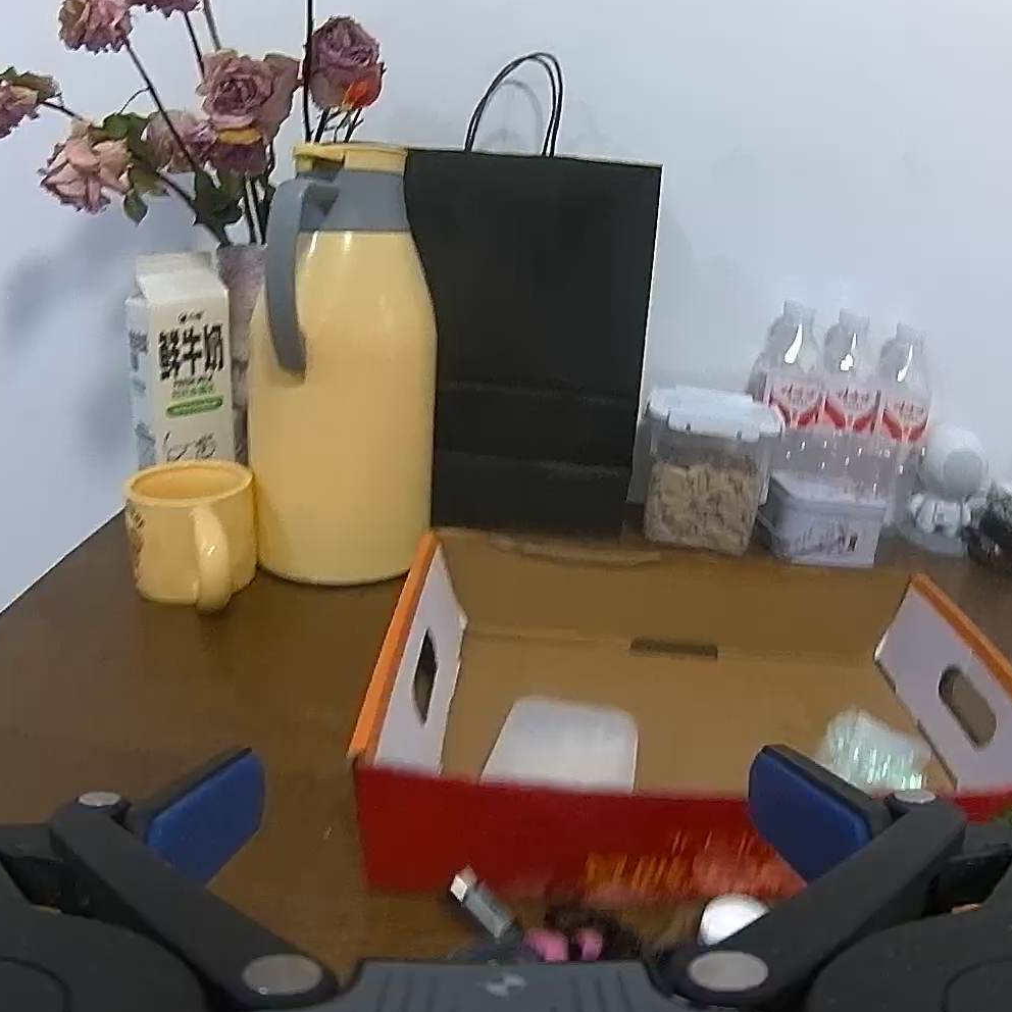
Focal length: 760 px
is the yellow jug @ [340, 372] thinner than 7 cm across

No.

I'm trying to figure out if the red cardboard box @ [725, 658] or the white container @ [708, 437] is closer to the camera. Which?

The red cardboard box.

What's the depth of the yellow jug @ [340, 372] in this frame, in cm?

About 48.9 cm.

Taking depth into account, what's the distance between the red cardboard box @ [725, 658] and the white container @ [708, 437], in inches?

About 8.6 in.

